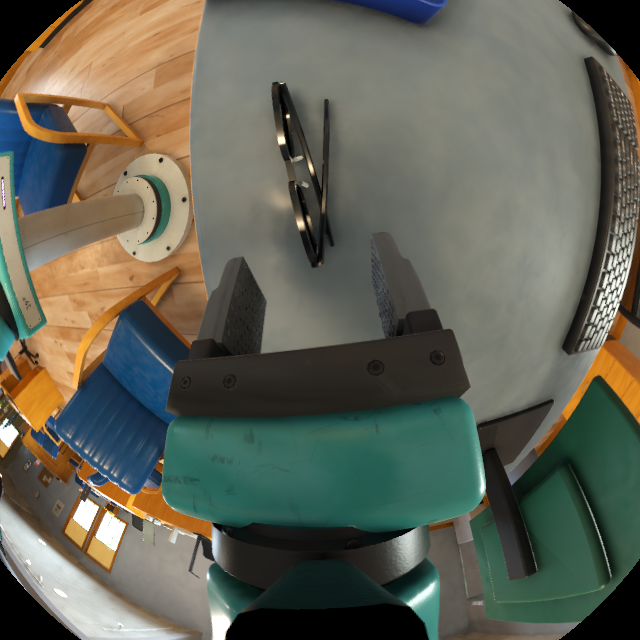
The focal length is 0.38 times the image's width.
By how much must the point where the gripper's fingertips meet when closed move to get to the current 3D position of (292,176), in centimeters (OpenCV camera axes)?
(-1.3, -6.4, 0.6)

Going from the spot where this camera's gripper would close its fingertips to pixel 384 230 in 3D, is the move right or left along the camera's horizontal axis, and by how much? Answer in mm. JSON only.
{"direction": "right", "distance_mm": 56}

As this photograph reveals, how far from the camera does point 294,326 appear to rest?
0.741 ft

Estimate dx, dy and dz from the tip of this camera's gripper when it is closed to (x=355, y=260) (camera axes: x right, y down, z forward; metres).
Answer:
(0.033, -0.022, 0.064)

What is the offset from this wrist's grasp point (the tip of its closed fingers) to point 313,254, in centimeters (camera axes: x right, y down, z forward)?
(0.0, -1.5, 2.3)

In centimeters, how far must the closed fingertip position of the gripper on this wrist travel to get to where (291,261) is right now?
7.4

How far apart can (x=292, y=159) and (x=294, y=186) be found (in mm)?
27

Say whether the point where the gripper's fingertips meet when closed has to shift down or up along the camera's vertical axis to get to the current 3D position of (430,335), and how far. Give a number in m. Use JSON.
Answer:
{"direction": "down", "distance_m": 0.031}

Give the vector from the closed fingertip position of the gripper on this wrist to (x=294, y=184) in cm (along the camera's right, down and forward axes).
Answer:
(-1.1, -5.7, 0.3)

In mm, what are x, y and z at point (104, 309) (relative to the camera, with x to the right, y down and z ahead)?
(-1470, -72, 1178)

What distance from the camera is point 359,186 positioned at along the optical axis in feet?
0.537

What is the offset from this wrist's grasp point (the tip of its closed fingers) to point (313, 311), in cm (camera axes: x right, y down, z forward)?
(-0.2, 1.9, 8.9)

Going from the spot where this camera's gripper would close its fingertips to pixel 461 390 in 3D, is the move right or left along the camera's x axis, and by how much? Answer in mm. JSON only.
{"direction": "right", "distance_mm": 42}

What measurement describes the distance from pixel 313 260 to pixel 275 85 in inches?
4.88

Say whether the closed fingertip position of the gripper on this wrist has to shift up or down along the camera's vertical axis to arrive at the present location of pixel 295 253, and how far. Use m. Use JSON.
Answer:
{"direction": "up", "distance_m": 0.028}

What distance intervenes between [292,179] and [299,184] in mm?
13

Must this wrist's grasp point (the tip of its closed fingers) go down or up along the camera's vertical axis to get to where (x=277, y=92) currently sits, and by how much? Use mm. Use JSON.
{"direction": "up", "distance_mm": 111}

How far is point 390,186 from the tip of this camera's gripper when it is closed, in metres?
0.102

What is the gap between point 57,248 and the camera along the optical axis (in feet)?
1.269

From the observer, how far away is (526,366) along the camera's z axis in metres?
0.240
